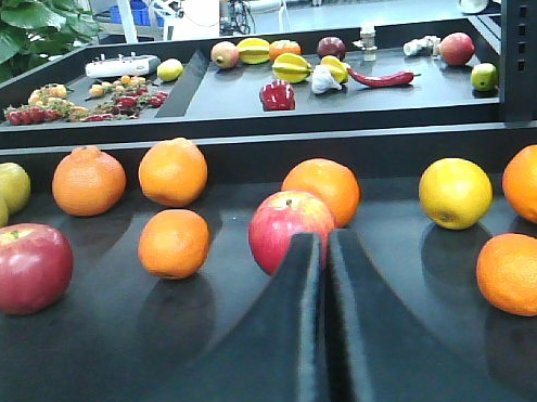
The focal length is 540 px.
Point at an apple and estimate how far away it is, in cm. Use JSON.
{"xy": [24, 261], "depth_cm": 54.8}
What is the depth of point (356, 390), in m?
0.06
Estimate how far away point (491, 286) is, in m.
0.49
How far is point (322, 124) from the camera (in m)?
0.90
